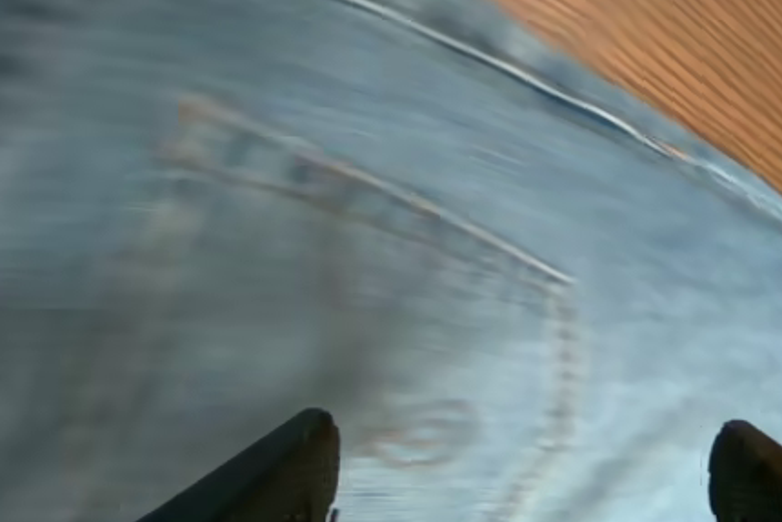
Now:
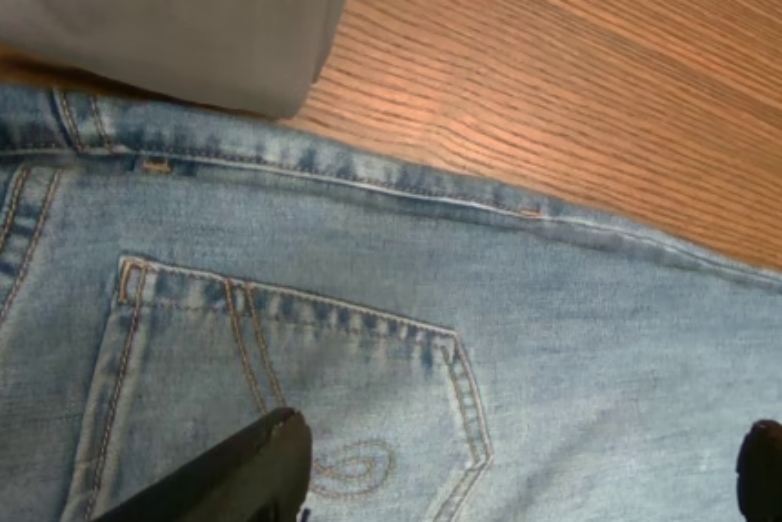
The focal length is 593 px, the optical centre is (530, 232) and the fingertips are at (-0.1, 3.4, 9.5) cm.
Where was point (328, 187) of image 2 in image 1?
[465, 59]
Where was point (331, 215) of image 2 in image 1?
[466, 94]
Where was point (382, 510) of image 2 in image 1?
[445, 487]
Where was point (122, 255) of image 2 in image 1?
[189, 90]
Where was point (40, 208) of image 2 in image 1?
out of view
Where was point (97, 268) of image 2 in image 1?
[152, 99]
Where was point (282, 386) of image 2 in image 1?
[362, 316]
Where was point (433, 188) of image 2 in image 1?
[582, 90]
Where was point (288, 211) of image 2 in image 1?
[415, 76]
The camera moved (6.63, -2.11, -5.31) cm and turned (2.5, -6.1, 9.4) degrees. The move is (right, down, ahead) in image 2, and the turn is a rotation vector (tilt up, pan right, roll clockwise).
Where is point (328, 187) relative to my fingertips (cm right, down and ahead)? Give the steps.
Same point in image 1: (465, 59)
Lens distortion: small
Without the rotation = (465, 59) rotated by (-2.5, 6.1, -9.4) degrees = (504, 95)
Parallax in x = 504 - 328 = 176 px
Pixels from centre = 504 - 530 = -26 px
Depth = (focal length * move right - pixels from centre * move ahead) / parallax = (593 * 6.63 - (-26) * (-5.31)) / 176 = (3931.59 - 138.06) / 176 = 3793.53 / 176 = 21.6 cm
Right of the camera = (x - centre x) * depth / focal length = (328 - 530) * 21.6 / 593 = -7.4 cm
Down from the camera = (y - centre y) * depth / focal length = (187 - 232) * 21.6 / 593 = -1.6 cm
From the fingertips = (right, down, depth) - fingertips = (-7.4, -1.6, 21.6) - (-0.1, 3.4, 9.5) = (-7.3, -5.0, 12.1) cm
Would the fingertips close on that exact spot? no
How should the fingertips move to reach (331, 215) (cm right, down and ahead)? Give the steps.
Same point in image 1: (466, 94)
Lens distortion: small
Without the rotation = (466, 94) rotated by (-2.5, 6.1, -9.4) degrees = (510, 129)
Parallax in x = 510 - 331 = 179 px
Pixels from centre = 510 - 530 = -20 px
Depth = (focal length * move right - pixels from centre * move ahead) / parallax = (593 * 6.63 - (-20) * (-5.31)) / 179 = (3931.59 - 106.2) / 179 = 3825.39 / 179 = 21.4 cm
Right of the camera = (x - centre x) * depth / focal length = (331 - 530) * 21.4 / 593 = -7.2 cm
Down from the camera = (y - centre y) * depth / focal length = (215 - 232) * 21.4 / 593 = -0.6 cm
From the fingertips = (right, down, depth) - fingertips = (-7.2, -0.6, 21.4) - (-0.1, 3.4, 9.5) = (-7.1, -4.0, 11.9) cm
Would the fingertips close on that exact spot? no
